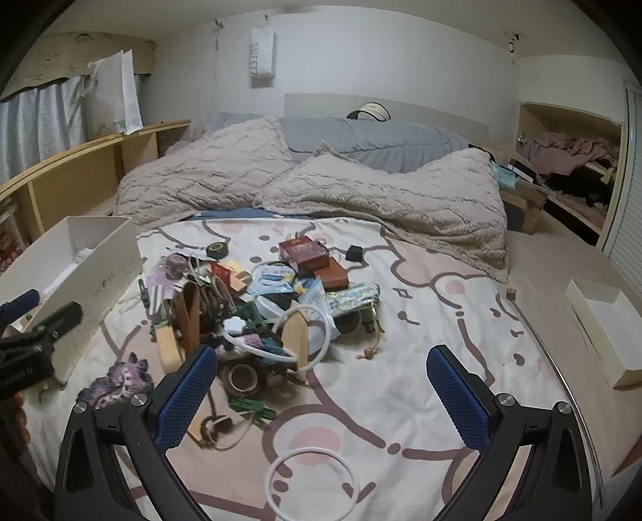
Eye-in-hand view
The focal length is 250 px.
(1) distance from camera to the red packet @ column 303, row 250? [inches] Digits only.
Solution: 16
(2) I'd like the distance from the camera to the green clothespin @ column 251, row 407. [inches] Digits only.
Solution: 8
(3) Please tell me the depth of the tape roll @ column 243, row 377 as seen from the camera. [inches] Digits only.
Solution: 9
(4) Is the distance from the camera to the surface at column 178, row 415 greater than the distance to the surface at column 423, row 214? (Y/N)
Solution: N.
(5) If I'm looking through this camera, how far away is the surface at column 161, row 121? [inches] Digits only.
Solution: 41
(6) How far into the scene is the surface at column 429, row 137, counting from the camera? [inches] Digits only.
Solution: 33
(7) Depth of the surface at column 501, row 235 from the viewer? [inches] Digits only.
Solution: 17
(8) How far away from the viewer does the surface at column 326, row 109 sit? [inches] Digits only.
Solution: 42
